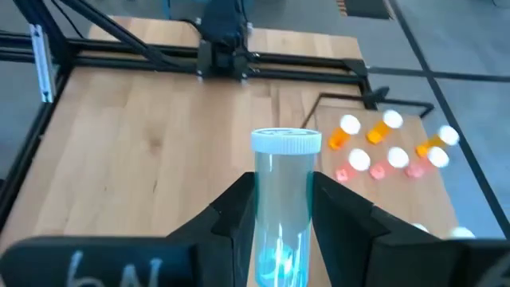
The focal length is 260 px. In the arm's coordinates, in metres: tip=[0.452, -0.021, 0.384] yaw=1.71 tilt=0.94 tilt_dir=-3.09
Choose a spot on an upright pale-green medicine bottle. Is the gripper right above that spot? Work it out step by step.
Upright pale-green medicine bottle: at (284, 202)
Where the gripper would land: (278, 185)
Gap right in the picture ≈ -0.001 m
Gap up in the picture ≈ -0.011 m
Picture right, in the arm's axes = (cos(yaw), sin(yaw)) = (cos(1.71), sin(1.71)) = (-0.139, 0.990)
Picture up, in the arm's axes = (-sin(yaw), cos(yaw)) = (-0.990, -0.139)
Move = gap right * picture right + gap up * picture up = -0.001 * (-0.139, 0.990) + (-0.011) * (-0.990, -0.139) = (0.011, 0.001) m
New position = tip + move = (0.452, -0.021) + (0.011, 0.001) = (0.463, -0.020) m
Distance to move = sqrt(0.011^2 + 0.001^2) = 0.011 m
Lined up (within 0.02 m)? 0.011 < 0.02, so yes
